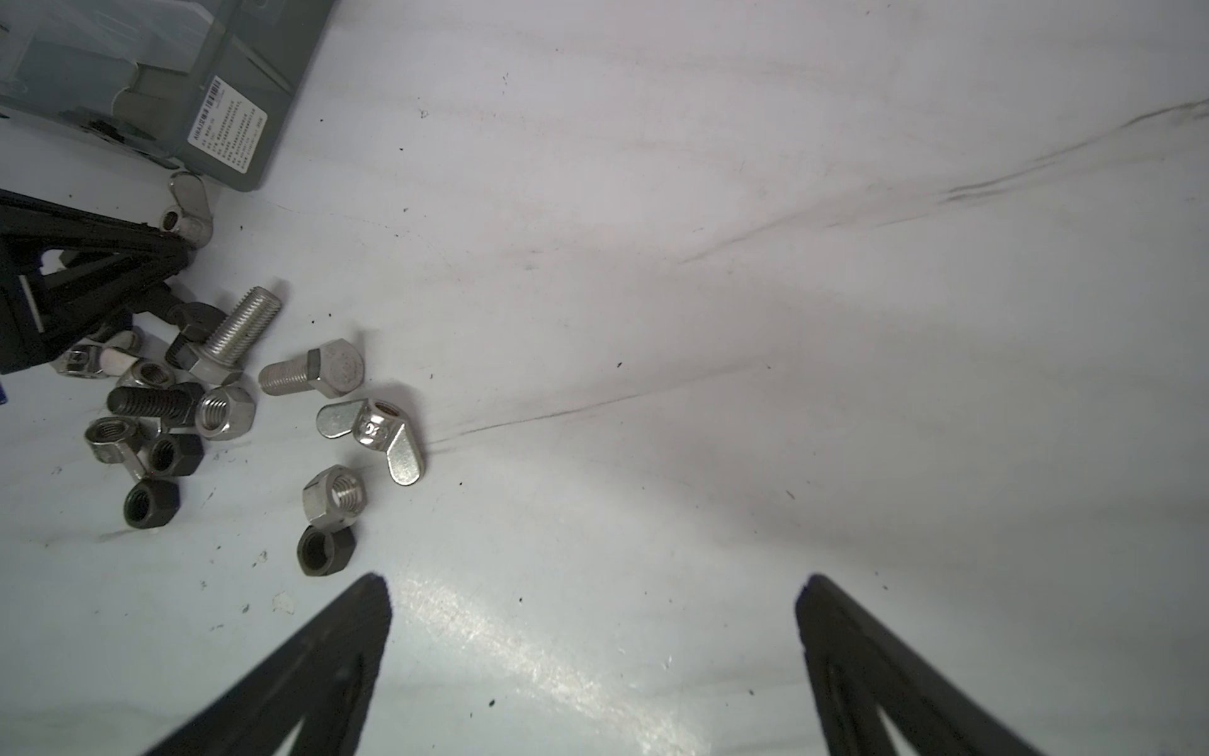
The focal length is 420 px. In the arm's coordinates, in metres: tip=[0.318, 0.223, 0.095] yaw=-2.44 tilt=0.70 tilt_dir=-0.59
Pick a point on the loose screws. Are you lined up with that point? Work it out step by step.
Loose screws: at (237, 338)
Spot straight below the gripper: (631, 534)
Offset right in the picture: about -0.202 m
Offset up in the picture: about 0.086 m
Picture right, in the arm's axes = (cos(yaw), sin(yaw)) = (cos(-2.44), sin(-2.44)) = (-0.764, -0.645)
Picture up, in the arm's axes = (-sin(yaw), cos(yaw)) = (0.645, -0.764)
Move = offset right * picture right + offset up * picture up = -0.202 * (-0.764, -0.645) + 0.086 * (0.645, -0.764) = (0.210, 0.065) m
New position = tip + move = (0.318, 0.223) + (0.210, 0.065) = (0.528, 0.288) m
Length of the move = sqrt(0.210^2 + 0.065^2) = 0.220 m
Lined up (within 0.02 m)? 0.220 >= 0.02, so no
